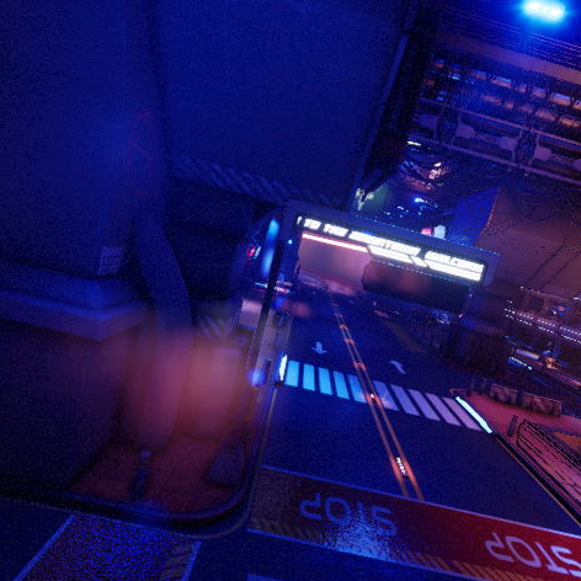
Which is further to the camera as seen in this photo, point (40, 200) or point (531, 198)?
point (531, 198)

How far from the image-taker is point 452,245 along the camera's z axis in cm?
926

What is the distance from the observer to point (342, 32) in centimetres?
766

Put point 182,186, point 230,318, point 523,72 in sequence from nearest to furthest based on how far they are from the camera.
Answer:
point 182,186 < point 230,318 < point 523,72

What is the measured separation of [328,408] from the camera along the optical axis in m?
16.7

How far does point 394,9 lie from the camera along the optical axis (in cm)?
737

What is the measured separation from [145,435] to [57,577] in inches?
145

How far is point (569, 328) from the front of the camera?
4365cm

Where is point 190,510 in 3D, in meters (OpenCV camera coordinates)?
(-2.20, 4.88, 8.86)

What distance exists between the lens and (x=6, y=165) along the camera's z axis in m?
8.37

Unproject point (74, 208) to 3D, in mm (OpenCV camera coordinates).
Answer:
(-4354, -1654, 8400)

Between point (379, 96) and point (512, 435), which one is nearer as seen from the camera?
point (379, 96)

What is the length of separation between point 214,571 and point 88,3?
10.8 metres

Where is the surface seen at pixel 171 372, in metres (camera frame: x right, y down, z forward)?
(-3.00, 2.10, 10.30)

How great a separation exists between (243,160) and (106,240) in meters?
3.94

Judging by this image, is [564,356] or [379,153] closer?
[379,153]

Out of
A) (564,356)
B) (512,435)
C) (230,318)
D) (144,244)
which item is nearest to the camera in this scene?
(144,244)

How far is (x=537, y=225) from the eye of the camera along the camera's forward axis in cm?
2676

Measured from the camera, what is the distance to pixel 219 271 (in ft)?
39.8

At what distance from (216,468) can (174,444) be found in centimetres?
186

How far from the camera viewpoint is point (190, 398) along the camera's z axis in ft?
38.8

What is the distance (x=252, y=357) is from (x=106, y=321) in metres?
3.42

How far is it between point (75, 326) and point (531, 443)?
17.5 m
